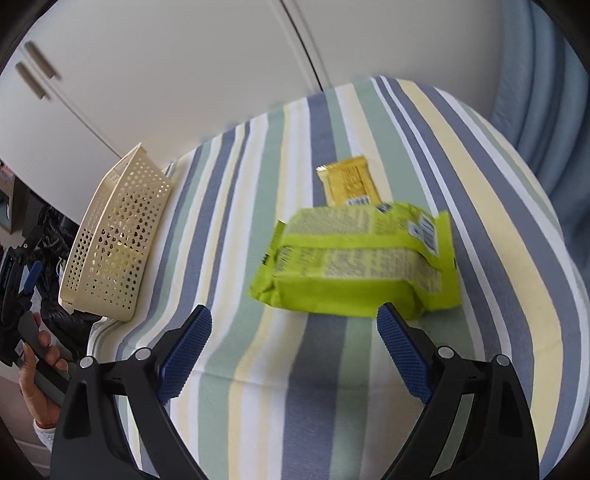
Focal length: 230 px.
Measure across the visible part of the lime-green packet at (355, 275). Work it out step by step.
Real size ≈ 7.8 cm
Edge pixels: (353, 317), (360, 203)
Size in pixels = √((360 − 353)² + (317 − 203)²) = 114 px
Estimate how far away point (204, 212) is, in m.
0.289
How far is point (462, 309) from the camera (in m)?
0.122
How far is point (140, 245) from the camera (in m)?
0.285
